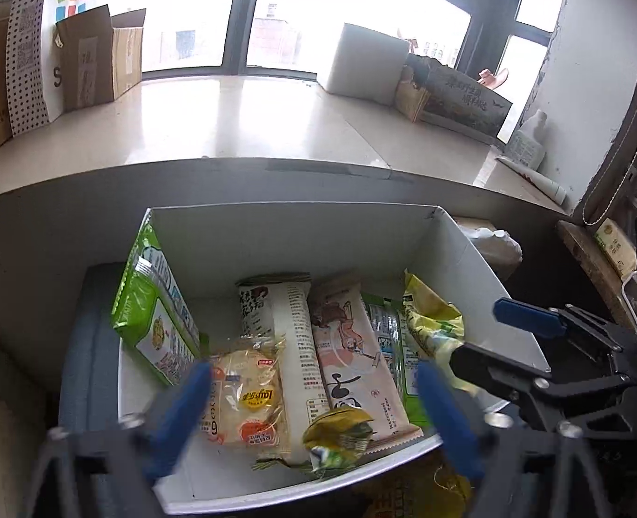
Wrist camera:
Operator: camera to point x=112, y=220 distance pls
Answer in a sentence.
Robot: Point x=112, y=220 appears at a camera distance of 25.4 cm.
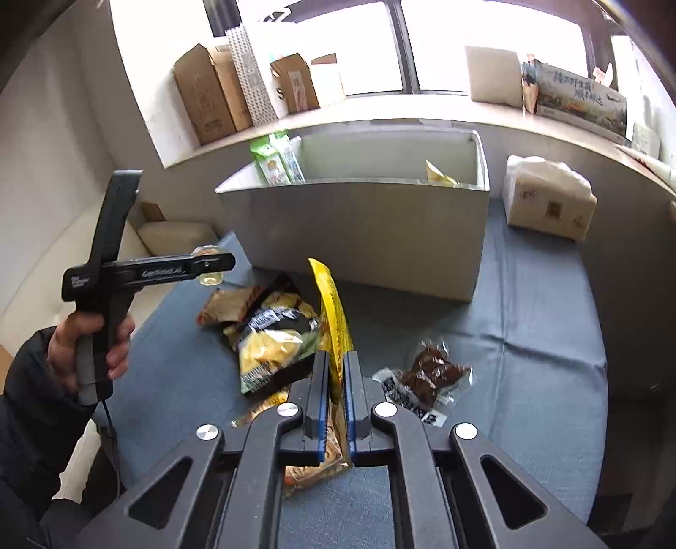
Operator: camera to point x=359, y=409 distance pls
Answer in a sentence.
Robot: Point x=359, y=409 appears at a camera distance of 7.3 cm.
